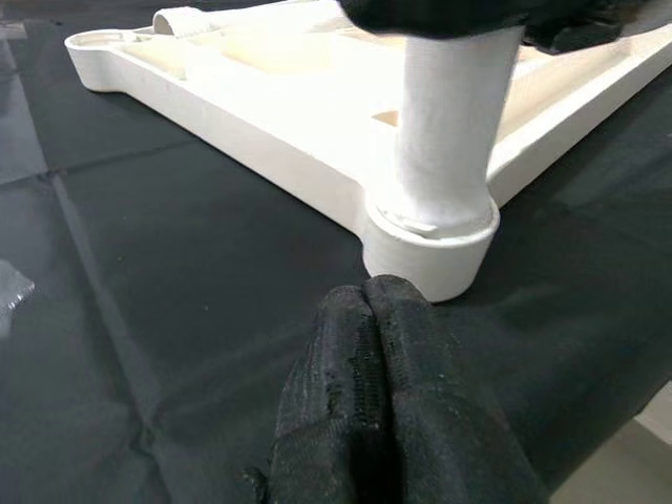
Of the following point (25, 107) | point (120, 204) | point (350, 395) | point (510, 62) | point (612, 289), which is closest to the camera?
point (350, 395)

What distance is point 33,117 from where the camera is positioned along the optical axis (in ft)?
0.986

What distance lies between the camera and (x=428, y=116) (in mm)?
131

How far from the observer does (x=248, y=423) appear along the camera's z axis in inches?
5.39

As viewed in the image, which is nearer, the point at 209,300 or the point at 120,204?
the point at 209,300

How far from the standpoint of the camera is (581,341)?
0.552ft

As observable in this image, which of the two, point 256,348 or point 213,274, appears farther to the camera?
point 213,274

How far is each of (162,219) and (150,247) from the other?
0.022m

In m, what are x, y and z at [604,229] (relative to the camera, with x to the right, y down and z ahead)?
(0.138, -0.013, 0.225)

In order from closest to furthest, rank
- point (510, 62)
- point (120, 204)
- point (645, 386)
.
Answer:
point (510, 62)
point (645, 386)
point (120, 204)

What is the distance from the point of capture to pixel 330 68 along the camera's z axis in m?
0.390

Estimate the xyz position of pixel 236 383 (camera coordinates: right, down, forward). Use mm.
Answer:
(-36, 45, 148)

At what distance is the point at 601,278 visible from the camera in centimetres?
19.6

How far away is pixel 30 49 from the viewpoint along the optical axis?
1.351 ft

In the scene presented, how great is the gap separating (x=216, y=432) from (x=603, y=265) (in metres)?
0.184

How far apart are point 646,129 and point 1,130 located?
458mm

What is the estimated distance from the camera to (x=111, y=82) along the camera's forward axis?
1.112ft

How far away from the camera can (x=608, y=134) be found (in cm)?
31.5

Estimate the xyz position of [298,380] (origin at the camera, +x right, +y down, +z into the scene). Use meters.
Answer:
(-0.007, 0.020, 0.068)

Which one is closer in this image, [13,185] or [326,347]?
[326,347]

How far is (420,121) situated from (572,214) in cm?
14.5

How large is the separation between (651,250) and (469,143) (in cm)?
14.1

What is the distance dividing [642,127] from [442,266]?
272 millimetres
